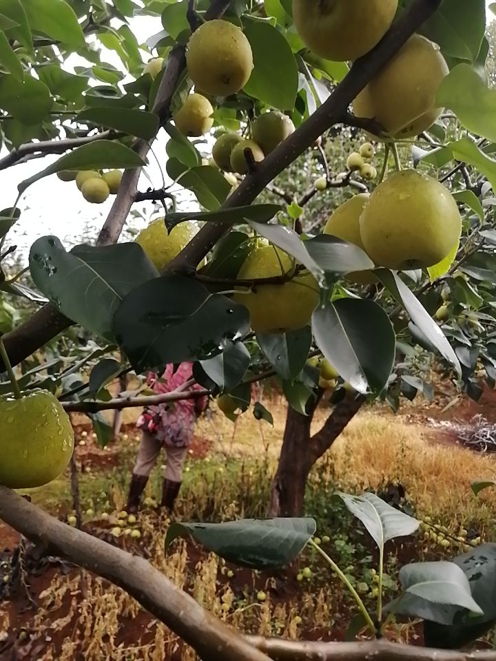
estimated width of the yellow pear at [405, 89]: 7.4 cm.
the green leaf at [251, 539] depth value: 66.7 cm.
3D distance between the pear with water droplets at [410, 222] and the yellow pear at [405, 89]: 10.0 cm.
